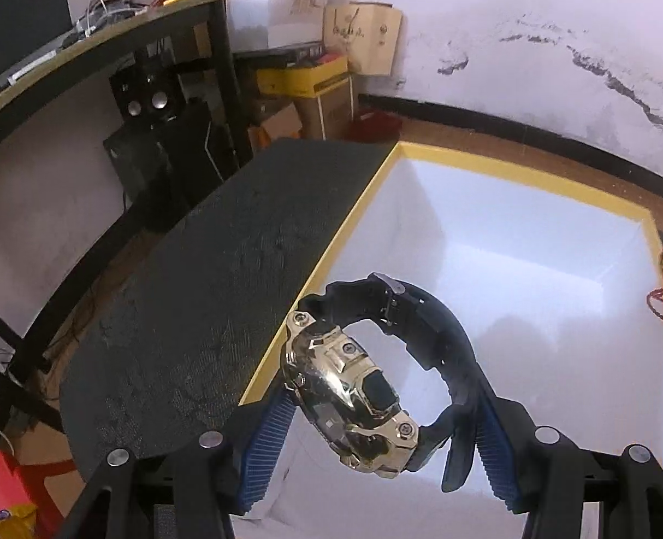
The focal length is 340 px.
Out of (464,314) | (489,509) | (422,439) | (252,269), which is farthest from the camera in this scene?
(252,269)

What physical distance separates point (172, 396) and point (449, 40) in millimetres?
1581

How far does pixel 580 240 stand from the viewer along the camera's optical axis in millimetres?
250

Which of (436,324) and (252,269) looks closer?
(436,324)

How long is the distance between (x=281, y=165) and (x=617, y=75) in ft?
4.797

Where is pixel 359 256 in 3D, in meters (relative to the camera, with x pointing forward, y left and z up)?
(0.250, -0.021, 0.010)

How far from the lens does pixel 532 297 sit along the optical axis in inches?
10.87

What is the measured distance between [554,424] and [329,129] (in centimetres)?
133.6

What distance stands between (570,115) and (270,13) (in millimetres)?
1309

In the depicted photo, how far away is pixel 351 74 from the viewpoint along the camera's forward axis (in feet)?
4.132

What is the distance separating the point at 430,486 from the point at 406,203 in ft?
0.829

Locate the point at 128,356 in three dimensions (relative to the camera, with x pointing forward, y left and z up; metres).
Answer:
(0.293, 0.214, -0.085)

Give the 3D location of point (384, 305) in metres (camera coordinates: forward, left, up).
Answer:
(0.121, -0.019, -0.013)

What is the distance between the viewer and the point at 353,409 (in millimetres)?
75

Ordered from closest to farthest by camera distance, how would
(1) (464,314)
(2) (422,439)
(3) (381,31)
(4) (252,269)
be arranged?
(2) (422,439) < (1) (464,314) < (4) (252,269) < (3) (381,31)

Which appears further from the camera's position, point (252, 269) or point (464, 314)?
point (252, 269)

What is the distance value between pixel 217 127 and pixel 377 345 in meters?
0.954

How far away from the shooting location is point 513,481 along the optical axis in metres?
0.059

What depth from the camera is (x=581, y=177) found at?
3.724 ft

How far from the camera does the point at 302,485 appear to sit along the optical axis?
0.200 metres

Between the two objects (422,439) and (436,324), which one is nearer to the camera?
(422,439)

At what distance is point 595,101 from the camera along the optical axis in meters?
0.981

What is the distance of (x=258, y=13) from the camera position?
899 millimetres
